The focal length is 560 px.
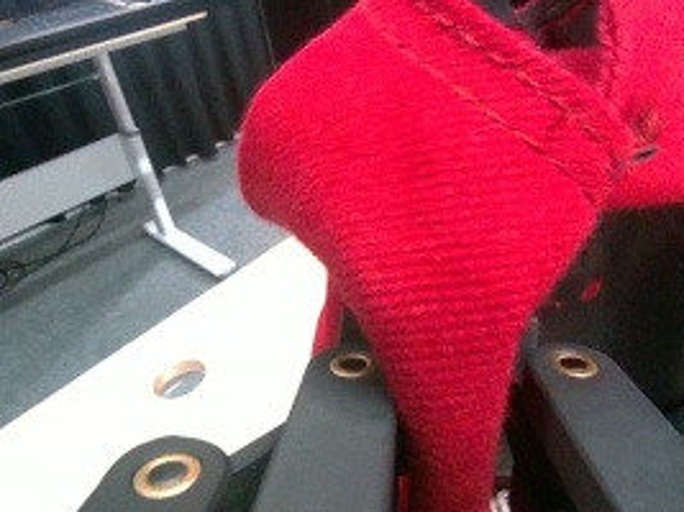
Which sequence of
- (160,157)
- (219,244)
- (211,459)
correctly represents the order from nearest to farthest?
1. (211,459)
2. (219,244)
3. (160,157)

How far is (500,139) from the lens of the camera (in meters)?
0.073

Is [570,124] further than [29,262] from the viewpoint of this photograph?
No

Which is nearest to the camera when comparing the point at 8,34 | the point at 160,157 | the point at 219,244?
the point at 8,34

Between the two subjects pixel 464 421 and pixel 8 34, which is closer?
pixel 464 421

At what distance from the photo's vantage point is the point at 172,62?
2.228m

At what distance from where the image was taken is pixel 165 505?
0.055m

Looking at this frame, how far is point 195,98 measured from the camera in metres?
2.334

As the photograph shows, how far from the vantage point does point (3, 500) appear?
43.5cm

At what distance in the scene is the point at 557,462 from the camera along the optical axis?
0.065 m

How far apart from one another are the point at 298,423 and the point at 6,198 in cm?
176.5

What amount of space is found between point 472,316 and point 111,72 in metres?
1.747

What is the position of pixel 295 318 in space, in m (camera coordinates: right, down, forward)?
(-0.045, 0.062, 0.557)

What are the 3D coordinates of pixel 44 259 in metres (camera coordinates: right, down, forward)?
(-1.003, 0.013, 1.948)

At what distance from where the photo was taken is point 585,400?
6.7 cm

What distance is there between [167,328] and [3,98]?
5.300ft

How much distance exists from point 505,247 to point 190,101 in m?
2.430

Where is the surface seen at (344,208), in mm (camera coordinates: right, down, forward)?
(0, -7, 81)

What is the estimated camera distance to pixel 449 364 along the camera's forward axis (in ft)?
0.214

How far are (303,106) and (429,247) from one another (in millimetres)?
30

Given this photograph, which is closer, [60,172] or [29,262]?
[60,172]

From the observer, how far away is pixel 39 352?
1.553 meters
